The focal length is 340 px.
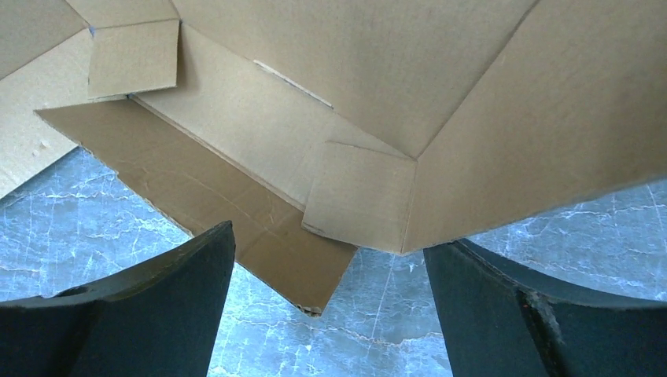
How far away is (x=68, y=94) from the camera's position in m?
0.226

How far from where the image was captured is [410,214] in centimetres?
16.9

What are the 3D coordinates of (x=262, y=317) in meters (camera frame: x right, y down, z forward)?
(-0.041, 0.076, 0.201)

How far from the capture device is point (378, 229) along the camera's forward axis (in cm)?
17.5

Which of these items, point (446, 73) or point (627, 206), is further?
point (627, 206)

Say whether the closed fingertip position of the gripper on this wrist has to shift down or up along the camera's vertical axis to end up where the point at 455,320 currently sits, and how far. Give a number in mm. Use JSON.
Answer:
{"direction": "down", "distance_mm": 26}

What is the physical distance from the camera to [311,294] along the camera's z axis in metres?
0.159

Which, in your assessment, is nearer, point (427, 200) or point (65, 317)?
point (65, 317)

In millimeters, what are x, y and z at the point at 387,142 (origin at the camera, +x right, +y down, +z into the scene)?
(31, -26, 191)

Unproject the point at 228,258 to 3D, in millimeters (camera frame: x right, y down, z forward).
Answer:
(-42, 28, 139)

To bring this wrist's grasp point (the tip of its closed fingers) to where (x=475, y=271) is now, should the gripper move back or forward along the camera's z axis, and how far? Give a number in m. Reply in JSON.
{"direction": "back", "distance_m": 0.054}

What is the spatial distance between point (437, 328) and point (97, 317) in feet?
0.577

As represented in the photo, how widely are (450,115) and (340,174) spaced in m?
0.070

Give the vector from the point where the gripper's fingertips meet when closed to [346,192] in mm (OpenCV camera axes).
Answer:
(9, -15, 34)

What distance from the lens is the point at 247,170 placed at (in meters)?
0.210

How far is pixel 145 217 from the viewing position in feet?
0.698

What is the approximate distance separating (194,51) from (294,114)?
0.267 ft

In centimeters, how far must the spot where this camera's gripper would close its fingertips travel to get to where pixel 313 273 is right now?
3.2

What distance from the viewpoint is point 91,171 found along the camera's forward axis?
0.719ft

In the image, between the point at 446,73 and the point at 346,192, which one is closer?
the point at 446,73

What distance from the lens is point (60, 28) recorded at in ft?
0.750

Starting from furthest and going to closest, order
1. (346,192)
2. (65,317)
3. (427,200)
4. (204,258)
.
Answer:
(346,192) > (427,200) > (204,258) > (65,317)

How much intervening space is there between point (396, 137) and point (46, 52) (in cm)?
24.5

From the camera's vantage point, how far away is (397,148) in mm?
191

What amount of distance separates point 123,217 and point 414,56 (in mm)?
197

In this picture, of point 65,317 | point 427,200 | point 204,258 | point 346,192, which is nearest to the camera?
point 65,317

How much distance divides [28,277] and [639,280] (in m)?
0.365
